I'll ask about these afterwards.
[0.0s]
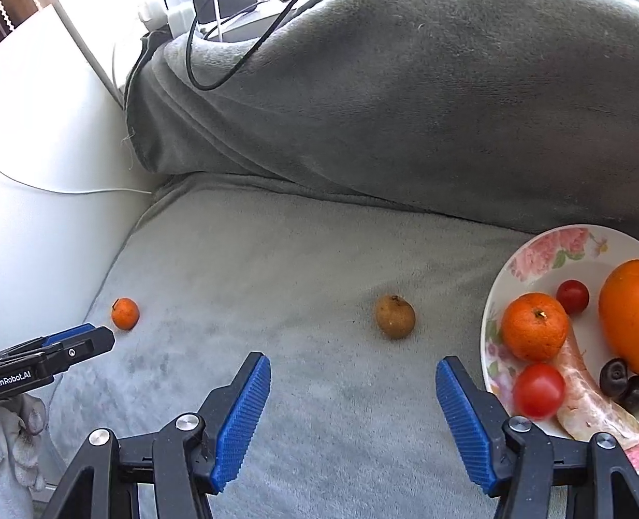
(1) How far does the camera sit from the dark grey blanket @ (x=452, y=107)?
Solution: Somewhere near 16.1 cm.
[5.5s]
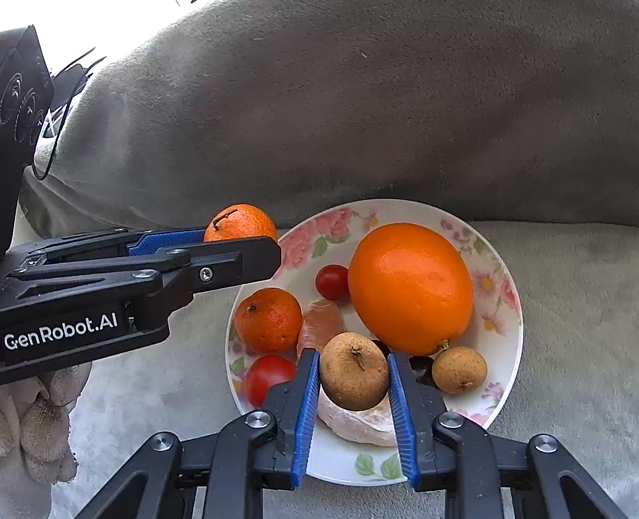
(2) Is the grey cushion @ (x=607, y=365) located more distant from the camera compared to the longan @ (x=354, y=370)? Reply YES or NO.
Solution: YES.
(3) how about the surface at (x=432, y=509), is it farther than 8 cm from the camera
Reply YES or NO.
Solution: YES.
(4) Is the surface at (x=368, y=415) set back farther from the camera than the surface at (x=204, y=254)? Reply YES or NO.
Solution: YES.
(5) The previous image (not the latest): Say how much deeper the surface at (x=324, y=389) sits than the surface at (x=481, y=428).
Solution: Close to 14.7 cm.
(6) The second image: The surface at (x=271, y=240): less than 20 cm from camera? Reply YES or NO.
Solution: YES.
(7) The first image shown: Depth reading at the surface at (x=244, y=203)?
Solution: 36.4 cm, roughly.
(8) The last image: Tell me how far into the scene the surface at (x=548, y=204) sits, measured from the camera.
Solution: Close to 18.1 cm.
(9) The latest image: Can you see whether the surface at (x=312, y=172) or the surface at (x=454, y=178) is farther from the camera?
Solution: The surface at (x=312, y=172) is farther.
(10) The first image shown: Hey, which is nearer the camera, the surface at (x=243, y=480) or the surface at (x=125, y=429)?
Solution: the surface at (x=243, y=480)
